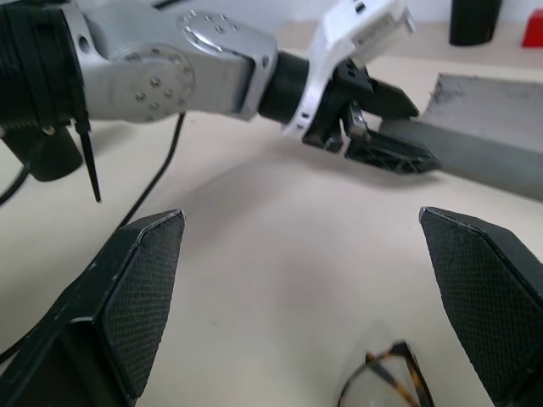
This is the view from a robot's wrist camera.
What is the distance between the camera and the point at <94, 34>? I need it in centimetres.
That's 17.5 centimetres.
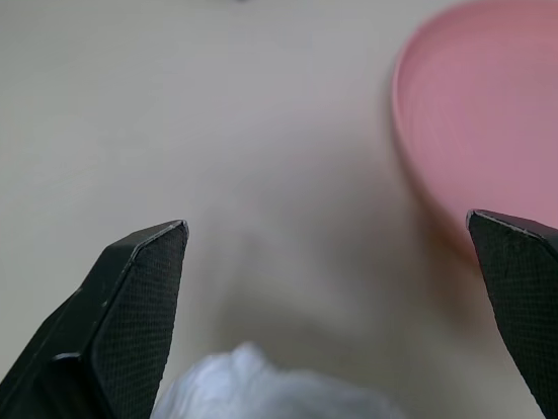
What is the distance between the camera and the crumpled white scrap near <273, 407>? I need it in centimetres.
That's 10.5 centimetres.
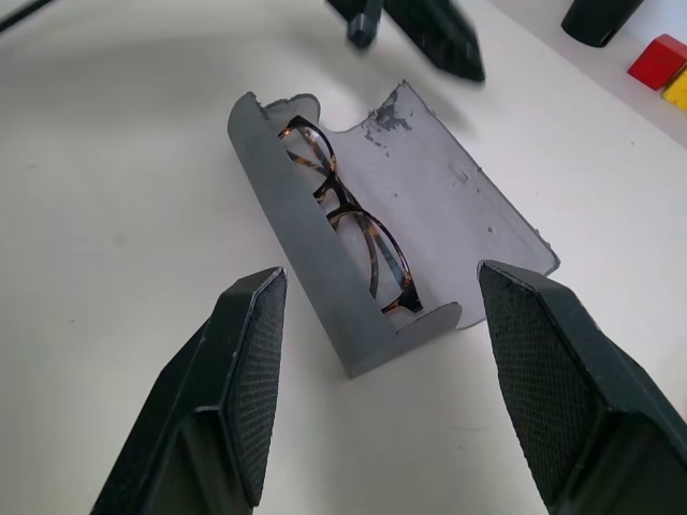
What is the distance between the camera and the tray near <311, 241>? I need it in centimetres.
That's 18.6 centimetres.
